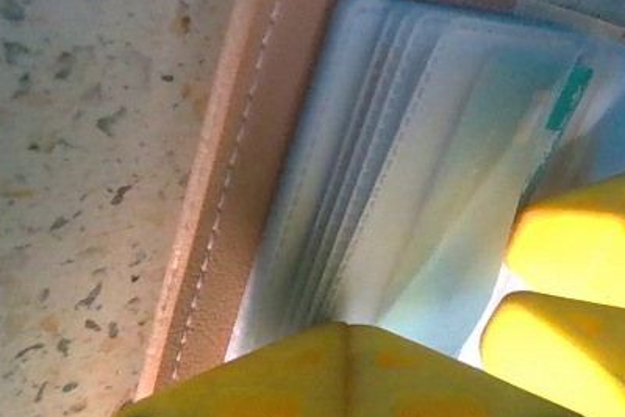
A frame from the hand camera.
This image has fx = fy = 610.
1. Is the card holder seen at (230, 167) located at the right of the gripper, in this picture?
no
